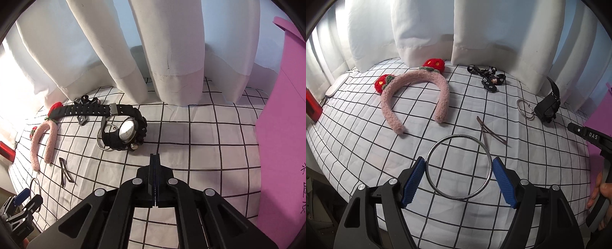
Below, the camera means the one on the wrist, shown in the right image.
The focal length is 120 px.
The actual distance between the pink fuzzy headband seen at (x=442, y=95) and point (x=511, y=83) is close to 0.19 metres.
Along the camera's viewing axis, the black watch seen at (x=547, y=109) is 0.20 metres out.
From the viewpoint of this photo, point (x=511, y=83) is 0.28 metres away.
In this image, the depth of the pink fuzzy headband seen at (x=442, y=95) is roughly 0.21 metres.
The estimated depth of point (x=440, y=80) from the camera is 0.23 metres.
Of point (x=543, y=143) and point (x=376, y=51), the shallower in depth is point (x=543, y=143).
